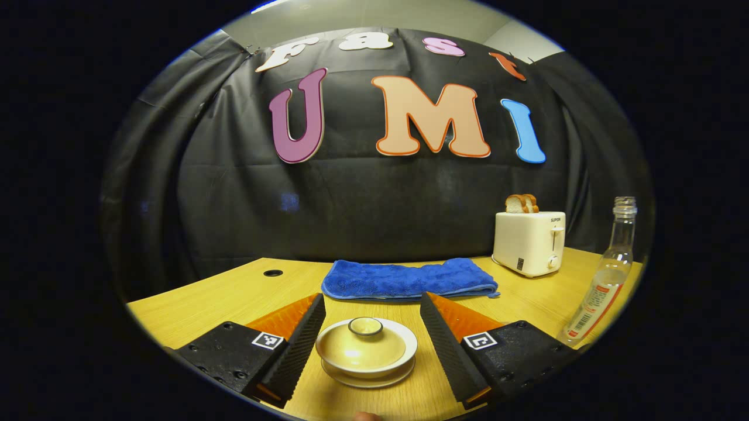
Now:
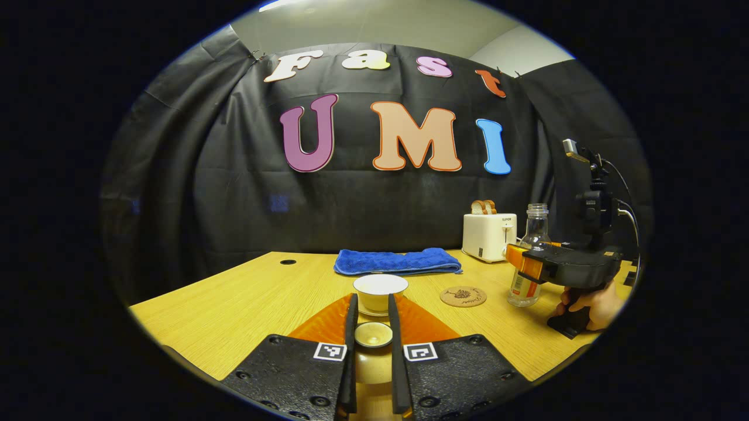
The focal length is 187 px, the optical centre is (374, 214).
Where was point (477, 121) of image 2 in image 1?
[502, 101]
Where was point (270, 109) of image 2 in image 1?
[260, 98]
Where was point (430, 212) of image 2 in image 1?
[454, 210]
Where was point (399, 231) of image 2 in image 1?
[413, 235]
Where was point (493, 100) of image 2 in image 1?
[514, 82]
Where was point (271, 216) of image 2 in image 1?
[258, 216]
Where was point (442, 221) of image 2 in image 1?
[468, 222]
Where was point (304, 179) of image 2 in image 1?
[295, 172]
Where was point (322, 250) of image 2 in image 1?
[319, 258]
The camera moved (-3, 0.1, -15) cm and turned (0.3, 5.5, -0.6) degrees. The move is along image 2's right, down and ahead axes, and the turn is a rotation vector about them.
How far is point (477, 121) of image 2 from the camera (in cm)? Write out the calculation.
Same point in image 1: (502, 101)
Lens distortion: too large to triangulate
Depth: about 61.9 cm
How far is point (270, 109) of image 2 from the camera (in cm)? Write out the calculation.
Same point in image 1: (260, 98)
Lens distortion: too large to triangulate
Depth: about 59.3 cm
